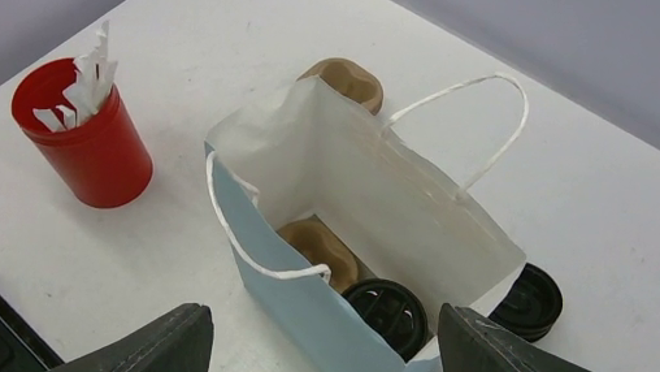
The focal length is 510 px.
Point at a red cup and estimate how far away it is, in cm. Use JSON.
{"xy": [99, 158], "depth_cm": 56.2}
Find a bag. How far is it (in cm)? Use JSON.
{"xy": [298, 155], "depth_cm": 46.2}
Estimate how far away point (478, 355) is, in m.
0.111
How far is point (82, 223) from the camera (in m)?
0.634
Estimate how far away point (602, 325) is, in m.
0.580
